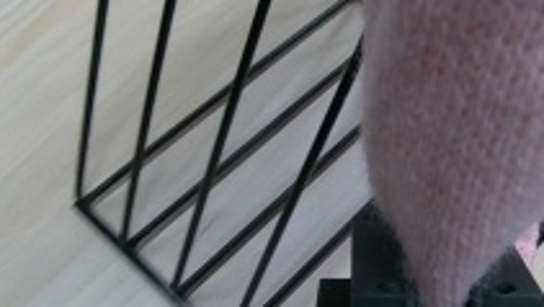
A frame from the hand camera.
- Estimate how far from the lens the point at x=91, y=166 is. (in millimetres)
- 286 mm.
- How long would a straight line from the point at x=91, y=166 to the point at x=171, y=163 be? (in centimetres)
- 3.7 cm.
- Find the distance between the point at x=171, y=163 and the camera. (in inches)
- 11.2 in.
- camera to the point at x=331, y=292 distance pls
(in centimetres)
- 9.2 cm.
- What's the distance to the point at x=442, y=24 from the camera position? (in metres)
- 0.065 m.
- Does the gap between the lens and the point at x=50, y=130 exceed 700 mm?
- Nope.
